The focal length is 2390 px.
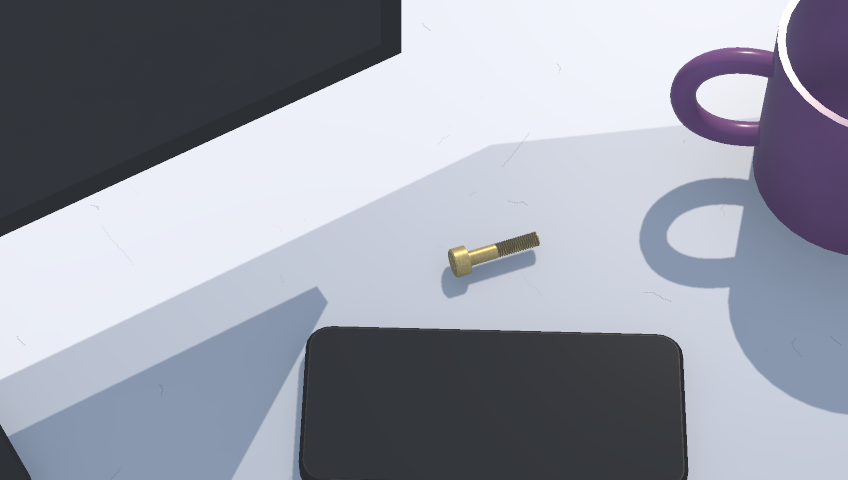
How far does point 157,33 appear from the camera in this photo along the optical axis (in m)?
0.804

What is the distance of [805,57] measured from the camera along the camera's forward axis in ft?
3.104

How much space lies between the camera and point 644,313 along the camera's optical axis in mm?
912

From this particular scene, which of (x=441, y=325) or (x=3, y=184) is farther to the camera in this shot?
(x=441, y=325)

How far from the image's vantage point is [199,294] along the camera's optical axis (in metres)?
0.915

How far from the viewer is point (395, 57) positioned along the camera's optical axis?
3.225 feet

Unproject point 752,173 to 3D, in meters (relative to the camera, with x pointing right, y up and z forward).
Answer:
(0.131, 0.026, 0.951)

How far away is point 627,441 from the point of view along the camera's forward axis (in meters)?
0.871

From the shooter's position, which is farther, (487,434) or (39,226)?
(39,226)

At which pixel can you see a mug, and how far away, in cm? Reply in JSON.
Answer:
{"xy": [789, 118], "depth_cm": 89.3}

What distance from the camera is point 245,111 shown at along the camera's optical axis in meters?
0.865

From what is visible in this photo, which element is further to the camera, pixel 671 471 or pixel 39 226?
pixel 39 226

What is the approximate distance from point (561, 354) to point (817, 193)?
0.116m

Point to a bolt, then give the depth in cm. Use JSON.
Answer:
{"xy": [488, 253], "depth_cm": 91.8}

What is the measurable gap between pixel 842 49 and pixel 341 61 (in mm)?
212

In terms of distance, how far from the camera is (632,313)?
0.912 m

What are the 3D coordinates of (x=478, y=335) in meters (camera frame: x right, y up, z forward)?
(0.020, -0.036, 0.896)

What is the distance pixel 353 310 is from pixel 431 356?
4.0 cm

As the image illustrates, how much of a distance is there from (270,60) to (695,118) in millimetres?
178
